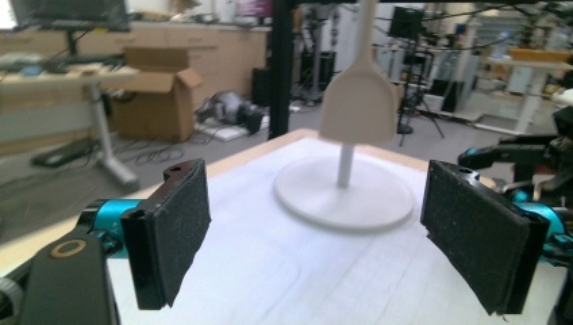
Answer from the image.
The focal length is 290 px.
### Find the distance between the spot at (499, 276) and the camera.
The range from the camera to the spot at (499, 276) is 0.069 m.

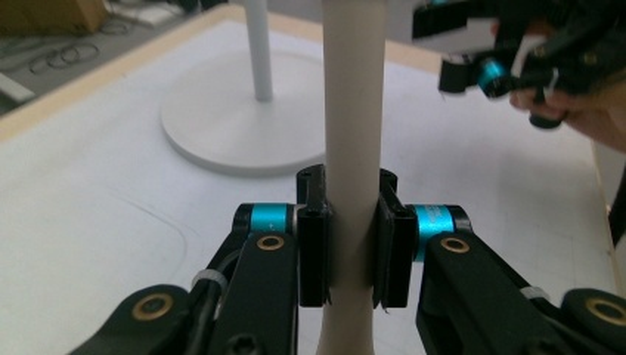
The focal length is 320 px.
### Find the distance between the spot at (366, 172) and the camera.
The range from the camera to the spot at (366, 172) is 0.072 m.

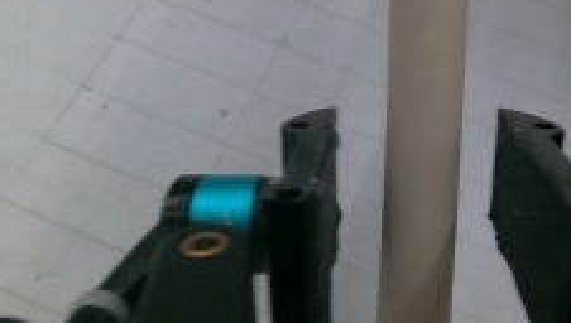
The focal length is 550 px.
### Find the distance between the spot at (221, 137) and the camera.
The range from the camera to the spot at (221, 137) is 0.169 m.

